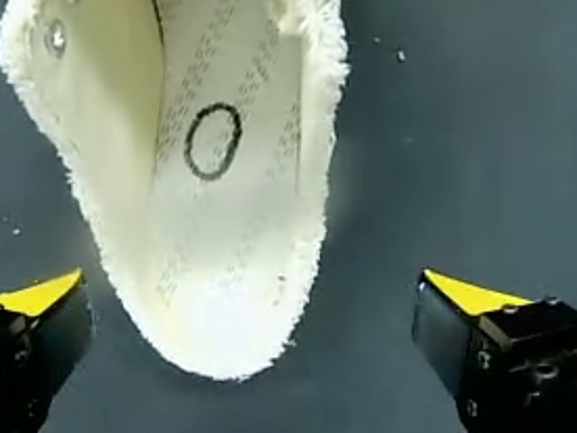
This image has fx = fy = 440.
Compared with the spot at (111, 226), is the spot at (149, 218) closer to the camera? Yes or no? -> No.
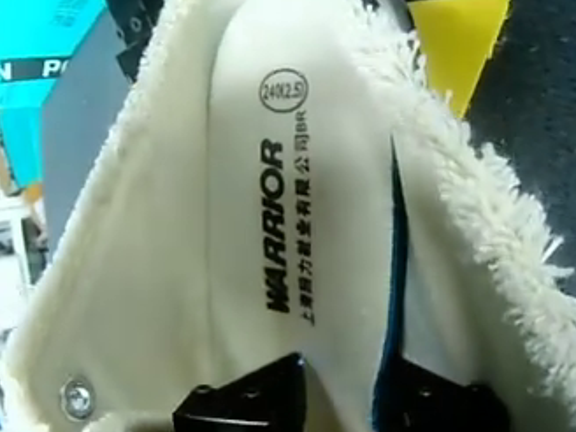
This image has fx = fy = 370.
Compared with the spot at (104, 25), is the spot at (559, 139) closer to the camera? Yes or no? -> Yes.
